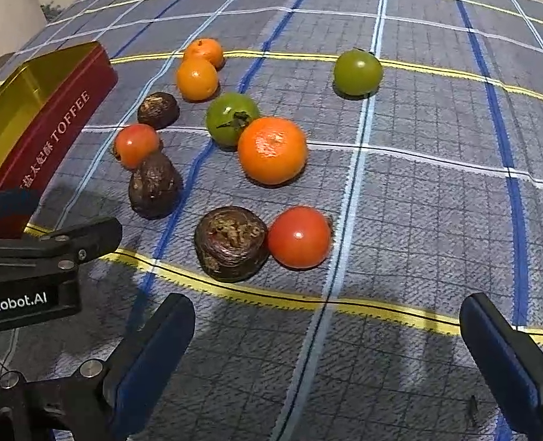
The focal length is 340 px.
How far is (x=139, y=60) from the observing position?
1.099 ft

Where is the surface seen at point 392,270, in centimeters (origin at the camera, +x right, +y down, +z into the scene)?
(6.2, 2.7, 16.6)

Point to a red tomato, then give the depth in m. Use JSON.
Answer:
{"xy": [299, 237], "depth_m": 0.160}

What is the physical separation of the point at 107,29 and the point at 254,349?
0.52 meters

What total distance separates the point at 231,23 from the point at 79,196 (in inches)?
10.16

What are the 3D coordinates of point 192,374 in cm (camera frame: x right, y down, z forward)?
(-4.3, 7.8, 15.6)

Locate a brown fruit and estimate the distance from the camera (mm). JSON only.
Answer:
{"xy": [231, 242], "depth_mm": 165}

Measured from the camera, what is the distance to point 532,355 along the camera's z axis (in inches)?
2.38

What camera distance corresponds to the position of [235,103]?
0.21m

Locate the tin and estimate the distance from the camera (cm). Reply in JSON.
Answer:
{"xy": [51, 125], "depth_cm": 24.5}

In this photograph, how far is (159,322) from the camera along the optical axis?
9.3cm

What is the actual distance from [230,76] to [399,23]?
196 mm

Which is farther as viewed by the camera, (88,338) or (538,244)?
(88,338)

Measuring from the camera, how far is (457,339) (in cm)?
14.0

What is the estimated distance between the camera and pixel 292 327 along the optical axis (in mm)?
160

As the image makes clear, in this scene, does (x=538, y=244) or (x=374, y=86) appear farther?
(x=374, y=86)

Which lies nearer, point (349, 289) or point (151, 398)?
point (151, 398)

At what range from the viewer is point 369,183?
0.20m

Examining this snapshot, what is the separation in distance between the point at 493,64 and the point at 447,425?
310mm

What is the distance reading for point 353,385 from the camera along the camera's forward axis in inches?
5.52
